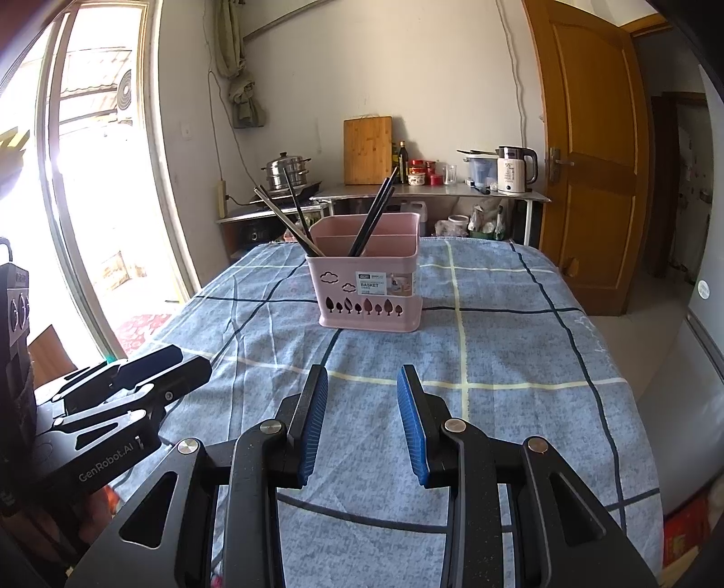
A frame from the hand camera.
(1) How much distance separates the camera from the surface at (255, 93) (metres)?
Solution: That's 1.45 m.
(2) Compute the depth of the surface at (127, 306) in camera coordinates. (in metres)
Solution: 2.25 m, roughly.
(3) distance camera the surface at (564, 174)
(in metres)
Solution: It's 1.03 m away.
(4) Tell me if the surface at (278, 233) is beyond 0.8 m from the camera.
Solution: Yes.
(5) I want the one farther from the camera, the surface at (578, 284) or the surface at (172, 439).
Solution: Probably the surface at (578, 284).
(6) Compute the norm of the vector from the surface at (172, 439) to the surface at (127, 306). (in metres)
Solution: The distance is about 3.07 m.
(7) depth of the surface at (223, 217)
(in metres)
Solution: Its depth is about 1.51 m.
